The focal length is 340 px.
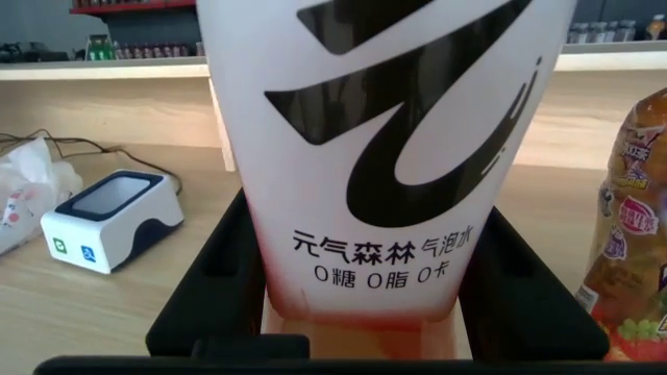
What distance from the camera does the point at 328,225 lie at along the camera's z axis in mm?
67

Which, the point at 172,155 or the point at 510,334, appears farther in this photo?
the point at 172,155

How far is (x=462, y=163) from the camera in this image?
0.061m

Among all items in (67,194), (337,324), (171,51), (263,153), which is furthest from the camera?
(171,51)

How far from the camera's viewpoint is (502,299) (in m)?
0.074

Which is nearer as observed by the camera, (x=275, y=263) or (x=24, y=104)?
(x=275, y=263)

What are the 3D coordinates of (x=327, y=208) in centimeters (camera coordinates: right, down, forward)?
(-0.1, 0.3, 6.5)

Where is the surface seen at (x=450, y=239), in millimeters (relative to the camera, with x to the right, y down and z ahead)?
(25, 10, 72)

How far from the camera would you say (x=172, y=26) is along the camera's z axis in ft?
7.554

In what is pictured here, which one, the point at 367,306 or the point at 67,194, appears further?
the point at 67,194

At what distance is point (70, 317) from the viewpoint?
0.307 metres

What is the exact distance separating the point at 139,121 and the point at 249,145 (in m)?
0.784

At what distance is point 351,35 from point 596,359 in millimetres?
73

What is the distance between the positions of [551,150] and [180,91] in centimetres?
65.0

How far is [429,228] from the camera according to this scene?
0.224 ft

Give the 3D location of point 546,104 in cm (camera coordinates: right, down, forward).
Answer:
(29.8, -12.3, 46.8)

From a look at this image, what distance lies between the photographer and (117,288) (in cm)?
33.7

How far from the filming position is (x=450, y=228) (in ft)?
0.231

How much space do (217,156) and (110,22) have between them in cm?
254.5

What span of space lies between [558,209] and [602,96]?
168 millimetres

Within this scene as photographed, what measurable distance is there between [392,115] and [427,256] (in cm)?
3.4

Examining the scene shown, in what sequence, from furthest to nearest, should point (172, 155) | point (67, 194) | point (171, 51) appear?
point (171, 51)
point (172, 155)
point (67, 194)

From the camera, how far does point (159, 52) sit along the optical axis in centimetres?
221.5
